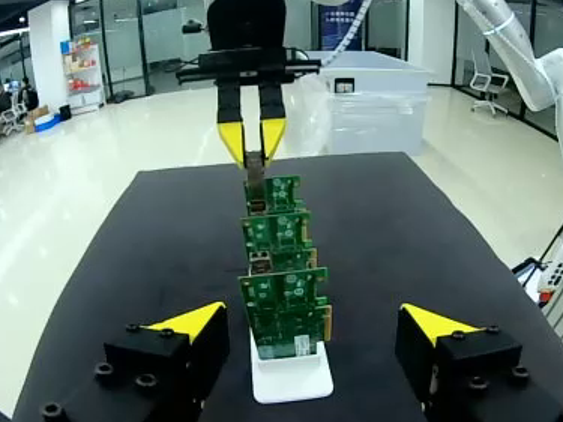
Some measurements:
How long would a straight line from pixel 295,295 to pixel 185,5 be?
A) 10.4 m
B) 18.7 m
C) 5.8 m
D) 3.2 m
C
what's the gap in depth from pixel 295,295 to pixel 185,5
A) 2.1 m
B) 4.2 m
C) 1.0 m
B
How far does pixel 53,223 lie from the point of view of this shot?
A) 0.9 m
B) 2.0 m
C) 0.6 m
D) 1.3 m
B
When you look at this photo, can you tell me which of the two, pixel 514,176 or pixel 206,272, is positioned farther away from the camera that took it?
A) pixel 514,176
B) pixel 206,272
A
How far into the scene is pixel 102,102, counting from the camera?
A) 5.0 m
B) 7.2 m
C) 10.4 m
A
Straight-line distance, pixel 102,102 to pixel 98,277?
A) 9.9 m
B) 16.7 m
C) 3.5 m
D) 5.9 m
D
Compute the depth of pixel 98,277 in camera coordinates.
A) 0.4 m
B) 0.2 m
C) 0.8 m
A
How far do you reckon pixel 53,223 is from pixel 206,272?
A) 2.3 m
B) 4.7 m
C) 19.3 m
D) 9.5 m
A
